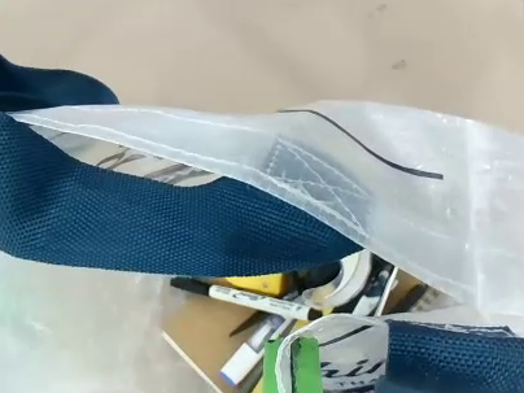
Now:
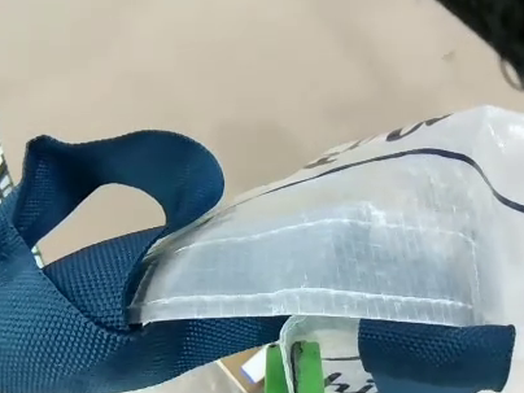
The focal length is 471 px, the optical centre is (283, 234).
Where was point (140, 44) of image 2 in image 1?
[117, 63]
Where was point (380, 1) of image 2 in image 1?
[337, 12]
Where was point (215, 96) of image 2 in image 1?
[187, 107]
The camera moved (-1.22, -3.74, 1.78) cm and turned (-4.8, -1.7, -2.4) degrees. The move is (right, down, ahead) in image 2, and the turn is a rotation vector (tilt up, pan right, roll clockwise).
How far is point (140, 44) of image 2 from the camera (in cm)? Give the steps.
In image 1: (117, 63)
Lens distortion: too large to triangulate
Depth by eye ≈ 41.9 cm
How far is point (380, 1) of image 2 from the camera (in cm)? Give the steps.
In image 1: (337, 12)
Lens distortion: too large to triangulate
Depth by eye ≈ 37.3 cm
